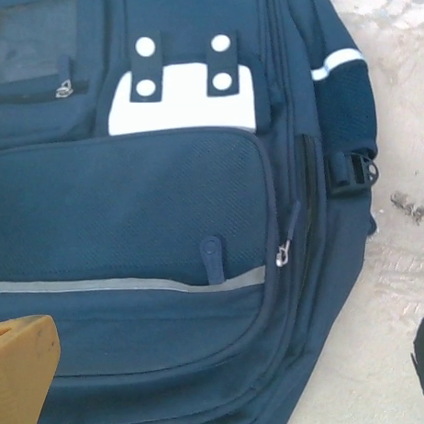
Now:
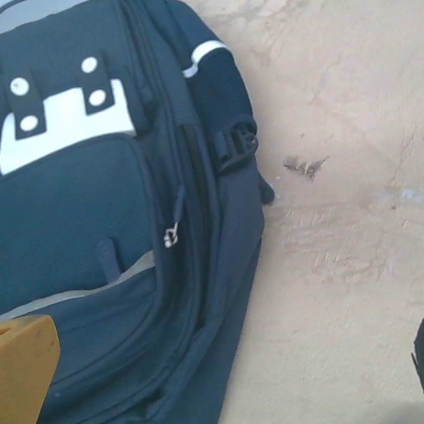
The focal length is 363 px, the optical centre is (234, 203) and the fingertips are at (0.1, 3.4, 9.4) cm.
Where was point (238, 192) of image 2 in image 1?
[348, 221]
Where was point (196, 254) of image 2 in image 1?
[297, 277]
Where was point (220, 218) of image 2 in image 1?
[326, 244]
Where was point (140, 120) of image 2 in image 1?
[264, 120]
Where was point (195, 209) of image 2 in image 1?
[302, 228]
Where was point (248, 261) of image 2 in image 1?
[345, 295]
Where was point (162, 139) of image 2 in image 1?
[281, 146]
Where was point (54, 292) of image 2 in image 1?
[151, 276]
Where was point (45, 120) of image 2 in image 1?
[161, 89]
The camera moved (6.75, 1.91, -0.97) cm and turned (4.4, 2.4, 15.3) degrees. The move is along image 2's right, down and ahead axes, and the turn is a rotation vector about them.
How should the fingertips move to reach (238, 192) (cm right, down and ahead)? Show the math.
Same point in image 1: (348, 221)
Lens distortion: small
Corrected for the turn = (348, 221) rotated by (-4.4, -2.4, -15.3) degrees = (336, 220)
Shift in x = 336 - 238 = 98 px
Pixels from centre = 336 - 234 = 102 px
Depth = (focal length * move right - pixels from centre * move ahead) / shift = (363 * 6.75 - 102 * (-0.97)) / 98 = (2450.25 - (-98.94)) / 98 = 2549.19 / 98 = 26.0 cm
Right of the camera = (x - centre x) * depth / focal length = (238 - 234) * 26.0 / 363 = 0.3 cm
Down from the camera = (y - centre y) * depth / focal length = (192 - 203) * 26.0 / 363 = -0.8 cm
Offset = (right, down, depth) - fingertips = (0.3, -0.8, 26.0) - (0.1, 3.4, 9.4) = (0.2, -4.2, 16.6) cm
If I closed now, would that point be between the fingertips? no
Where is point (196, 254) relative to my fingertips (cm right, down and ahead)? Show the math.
Same point in image 1: (297, 277)
Lens distortion: small
Corrected for the turn = (297, 277) rotated by (-4.4, -2.4, -15.3) degrees = (304, 288)
Shift in x = 304 - 196 = 108 px
Pixels from centre = 304 - 234 = 70 px
Depth = (focal length * move right - pixels from centre * move ahead) / shift = (363 * 6.75 - 70 * (-0.97)) / 108 = (2450.25 - (-67.9)) / 108 = 2518.15 / 108 = 23.3 cm
Right of the camera = (x - centre x) * depth / focal length = (196 - 234) * 23.3 / 363 = -2.4 cm
Down from the camera = (y - centre y) * depth / focal length = (254 - 203) * 23.3 / 363 = 3.3 cm
Offset = (right, down, depth) - fingertips = (-2.4, 3.3, 23.3) - (0.1, 3.4, 9.4) = (-2.5, -0.1, 13.9) cm
If I closed now, would that point be between the fingertips? no
